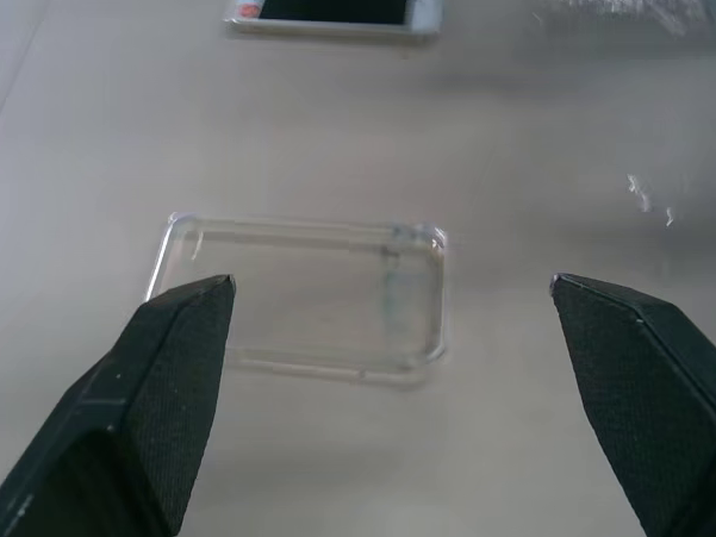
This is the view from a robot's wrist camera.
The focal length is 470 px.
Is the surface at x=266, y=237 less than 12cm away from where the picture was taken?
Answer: Nope.
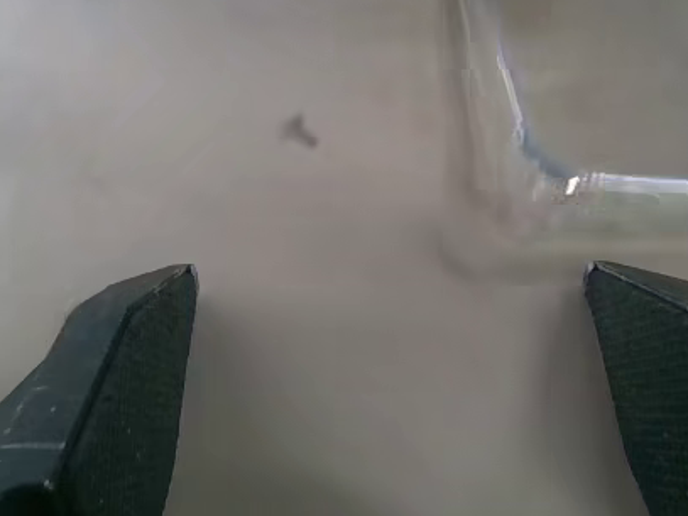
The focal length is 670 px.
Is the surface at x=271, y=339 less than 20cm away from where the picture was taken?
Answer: Yep.
